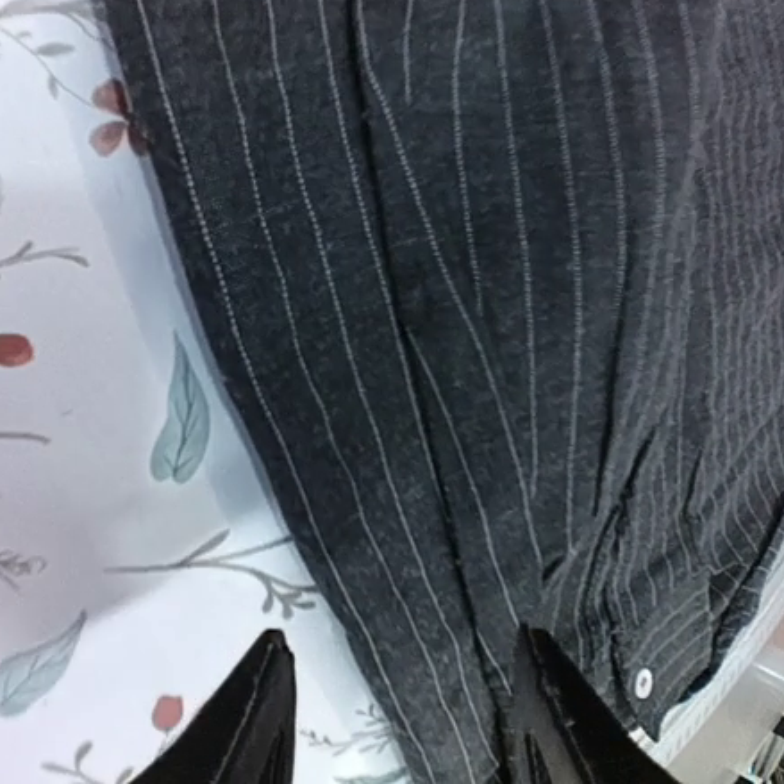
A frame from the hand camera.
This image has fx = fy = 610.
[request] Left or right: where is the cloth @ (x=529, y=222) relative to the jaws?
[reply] right
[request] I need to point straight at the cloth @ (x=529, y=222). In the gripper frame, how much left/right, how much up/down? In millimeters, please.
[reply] right 26 millimeters, then up 57 millimeters
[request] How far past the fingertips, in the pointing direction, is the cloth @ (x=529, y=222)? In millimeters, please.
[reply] about 62 millimeters
